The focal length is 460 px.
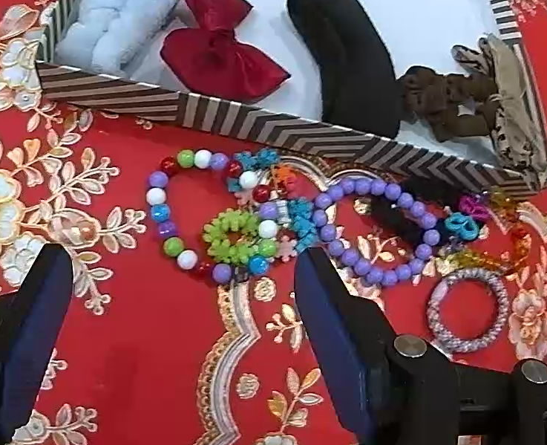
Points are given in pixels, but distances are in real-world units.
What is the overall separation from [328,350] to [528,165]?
0.731 ft

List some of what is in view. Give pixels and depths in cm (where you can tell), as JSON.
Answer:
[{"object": "pale blue scrunchie", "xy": [112, 14], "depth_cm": 21.3}, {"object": "red bow", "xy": [217, 32], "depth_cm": 24.4}, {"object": "black band", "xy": [349, 62]}, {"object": "red floral tablecloth", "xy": [156, 404], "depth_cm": 20.4}, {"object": "striped shallow box", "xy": [247, 114], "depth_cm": 22.4}, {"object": "silver-pink bangle", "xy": [470, 312]}]

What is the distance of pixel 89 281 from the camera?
211 millimetres

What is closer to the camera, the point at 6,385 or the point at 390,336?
the point at 6,385

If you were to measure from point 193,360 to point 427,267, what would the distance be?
14.5cm

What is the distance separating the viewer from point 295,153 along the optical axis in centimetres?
26.2

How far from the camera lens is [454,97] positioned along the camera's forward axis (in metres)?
0.286

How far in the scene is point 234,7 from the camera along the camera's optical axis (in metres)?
0.272

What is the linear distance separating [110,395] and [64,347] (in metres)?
0.032

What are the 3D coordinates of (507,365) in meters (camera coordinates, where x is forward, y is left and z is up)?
(0.263, -0.155, -0.097)

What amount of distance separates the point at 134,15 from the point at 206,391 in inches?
7.83

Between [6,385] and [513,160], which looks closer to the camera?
[6,385]

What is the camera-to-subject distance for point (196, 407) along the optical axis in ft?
0.685

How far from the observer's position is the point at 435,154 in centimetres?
24.5

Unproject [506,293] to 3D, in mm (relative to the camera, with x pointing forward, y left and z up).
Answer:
(277, -157, -52)

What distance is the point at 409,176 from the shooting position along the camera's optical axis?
27.4cm

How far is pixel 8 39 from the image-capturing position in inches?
9.23

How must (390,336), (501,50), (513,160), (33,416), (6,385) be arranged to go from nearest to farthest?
(6,385)
(390,336)
(33,416)
(513,160)
(501,50)
